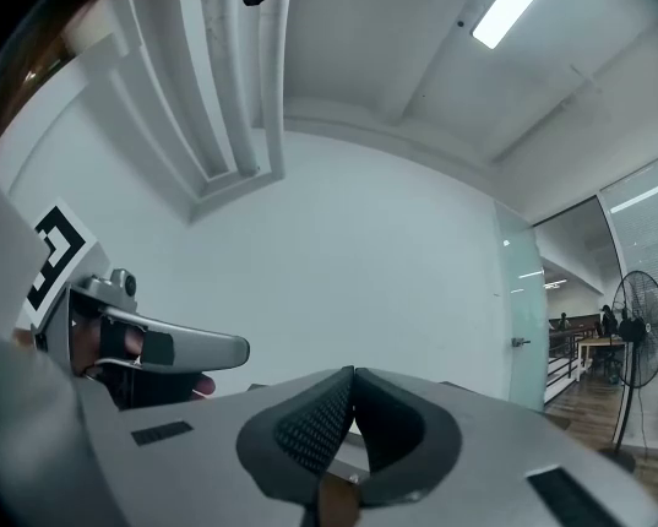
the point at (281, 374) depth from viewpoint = 923 millimetres
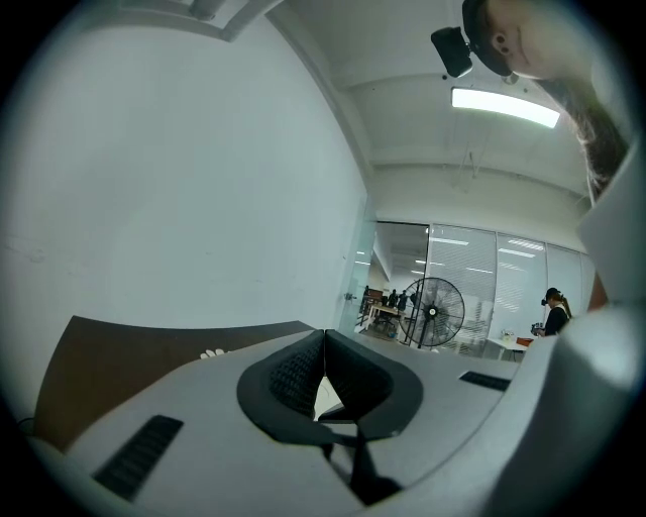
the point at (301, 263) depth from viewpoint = 1110 millimetres
